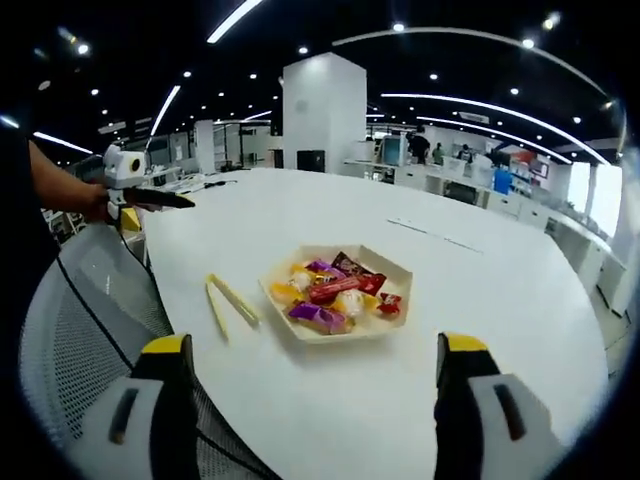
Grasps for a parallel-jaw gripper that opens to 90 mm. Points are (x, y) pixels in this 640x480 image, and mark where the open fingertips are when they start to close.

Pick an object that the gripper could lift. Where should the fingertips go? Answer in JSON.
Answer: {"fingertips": [[198, 306], [250, 288]]}

